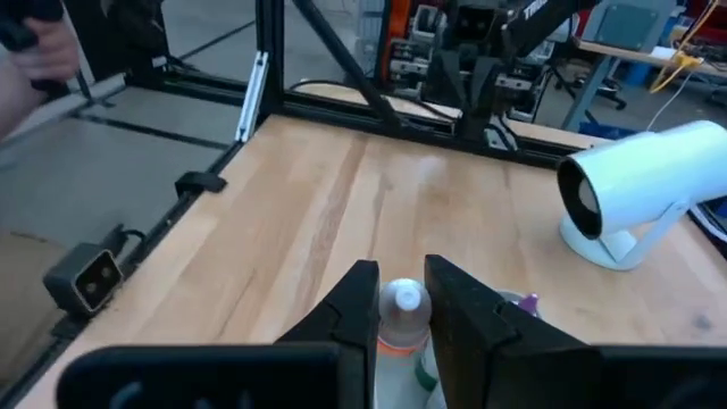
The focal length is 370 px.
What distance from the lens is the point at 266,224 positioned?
0.444 m

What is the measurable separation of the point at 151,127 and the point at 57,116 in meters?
0.492

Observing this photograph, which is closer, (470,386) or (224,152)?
(470,386)

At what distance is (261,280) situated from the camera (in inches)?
14.98

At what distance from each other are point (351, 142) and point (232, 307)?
0.352 m

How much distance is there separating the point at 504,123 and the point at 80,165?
1.869 metres

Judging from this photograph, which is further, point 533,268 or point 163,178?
point 163,178

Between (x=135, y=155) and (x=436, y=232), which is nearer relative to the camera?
(x=436, y=232)

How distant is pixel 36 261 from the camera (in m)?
0.595

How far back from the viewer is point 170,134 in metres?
2.000

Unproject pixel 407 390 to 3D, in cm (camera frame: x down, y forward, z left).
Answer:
(15.5, 30.9, -3.5)

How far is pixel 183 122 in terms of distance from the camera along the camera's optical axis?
2123 millimetres

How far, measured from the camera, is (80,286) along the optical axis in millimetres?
301

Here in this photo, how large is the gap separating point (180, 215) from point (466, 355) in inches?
17.32

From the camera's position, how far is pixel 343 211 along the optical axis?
48.0 cm

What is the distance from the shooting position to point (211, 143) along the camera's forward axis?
195.2 centimetres

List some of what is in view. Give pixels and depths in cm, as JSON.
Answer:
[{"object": "white cap", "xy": [402, 298], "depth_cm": 9.5}]

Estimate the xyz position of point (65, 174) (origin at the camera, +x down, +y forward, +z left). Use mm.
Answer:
(-141, 1608, 1323)
